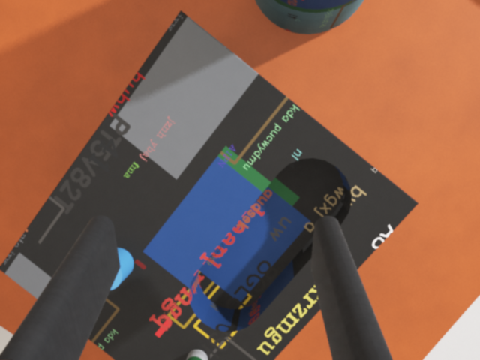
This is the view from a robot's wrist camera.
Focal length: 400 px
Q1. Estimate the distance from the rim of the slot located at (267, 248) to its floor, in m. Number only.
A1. 0.02

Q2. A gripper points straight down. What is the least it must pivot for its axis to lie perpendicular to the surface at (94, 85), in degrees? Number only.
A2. 0

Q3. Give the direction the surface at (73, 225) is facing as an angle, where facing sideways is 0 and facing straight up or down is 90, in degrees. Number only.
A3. 90

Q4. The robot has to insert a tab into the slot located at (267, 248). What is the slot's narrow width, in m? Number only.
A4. 0.03

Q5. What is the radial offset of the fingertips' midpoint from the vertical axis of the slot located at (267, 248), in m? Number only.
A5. 0.02

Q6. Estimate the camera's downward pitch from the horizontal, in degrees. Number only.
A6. 80

